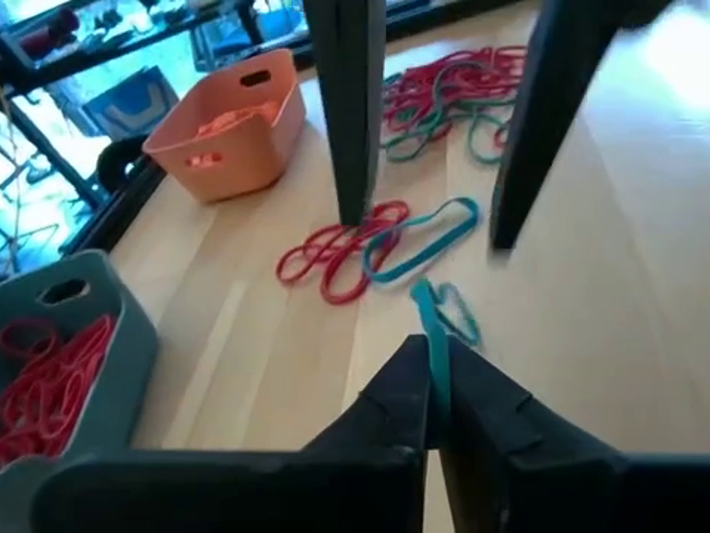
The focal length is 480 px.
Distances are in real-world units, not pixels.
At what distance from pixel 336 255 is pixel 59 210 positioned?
3.08 metres

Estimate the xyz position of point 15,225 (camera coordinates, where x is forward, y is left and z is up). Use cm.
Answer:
(289.5, 195.4, 23.4)

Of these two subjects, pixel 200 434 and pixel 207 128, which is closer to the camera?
pixel 200 434

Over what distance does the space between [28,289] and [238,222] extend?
0.14 m

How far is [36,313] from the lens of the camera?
0.991ft

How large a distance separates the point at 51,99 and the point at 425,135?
324.7 cm

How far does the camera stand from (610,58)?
13.53 inches

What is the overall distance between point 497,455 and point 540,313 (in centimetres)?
16.3

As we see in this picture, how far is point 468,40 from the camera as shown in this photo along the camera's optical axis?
46.6 cm

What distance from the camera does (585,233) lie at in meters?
0.23

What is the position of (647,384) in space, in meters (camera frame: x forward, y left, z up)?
(0.168, -0.108, -0.044)

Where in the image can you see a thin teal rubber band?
[441,314]

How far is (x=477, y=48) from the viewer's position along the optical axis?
44.7cm

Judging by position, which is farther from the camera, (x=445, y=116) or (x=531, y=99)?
(x=445, y=116)

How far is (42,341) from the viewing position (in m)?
0.30

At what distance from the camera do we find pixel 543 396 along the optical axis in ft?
0.59

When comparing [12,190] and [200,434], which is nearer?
[200,434]

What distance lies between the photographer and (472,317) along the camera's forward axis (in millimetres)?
222
